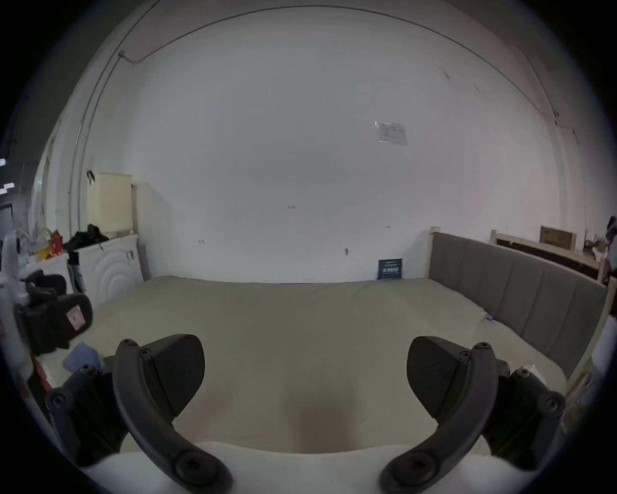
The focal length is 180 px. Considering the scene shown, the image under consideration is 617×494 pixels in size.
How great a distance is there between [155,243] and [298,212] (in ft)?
3.882

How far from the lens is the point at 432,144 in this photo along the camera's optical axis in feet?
3.247

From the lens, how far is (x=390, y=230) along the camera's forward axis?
1.108 meters

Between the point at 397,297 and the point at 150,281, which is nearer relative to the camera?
the point at 397,297

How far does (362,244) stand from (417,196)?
1.706 ft

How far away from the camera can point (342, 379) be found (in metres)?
0.394

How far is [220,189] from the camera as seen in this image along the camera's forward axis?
106.6 cm

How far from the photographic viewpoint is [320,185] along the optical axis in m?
1.064

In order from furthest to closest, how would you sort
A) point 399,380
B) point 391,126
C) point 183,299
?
point 391,126 > point 183,299 > point 399,380

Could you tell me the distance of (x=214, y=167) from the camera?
1037mm

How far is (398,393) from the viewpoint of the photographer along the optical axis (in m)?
0.320

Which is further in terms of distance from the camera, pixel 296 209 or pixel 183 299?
pixel 296 209

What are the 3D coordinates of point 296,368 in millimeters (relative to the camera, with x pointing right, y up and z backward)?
(-34, -339, -442)

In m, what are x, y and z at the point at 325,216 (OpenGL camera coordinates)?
(0.104, 0.186, -1.097)

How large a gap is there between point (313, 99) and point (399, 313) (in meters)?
1.334

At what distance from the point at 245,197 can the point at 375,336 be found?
3.369 ft

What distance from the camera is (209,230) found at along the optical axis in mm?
1111

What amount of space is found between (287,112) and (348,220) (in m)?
0.820

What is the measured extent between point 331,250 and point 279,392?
0.875 m

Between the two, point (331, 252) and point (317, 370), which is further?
point (331, 252)

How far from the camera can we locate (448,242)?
2.827ft

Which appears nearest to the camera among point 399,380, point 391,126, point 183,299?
point 399,380

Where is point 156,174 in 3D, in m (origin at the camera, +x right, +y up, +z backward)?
(-1.206, 0.574, -1.035)
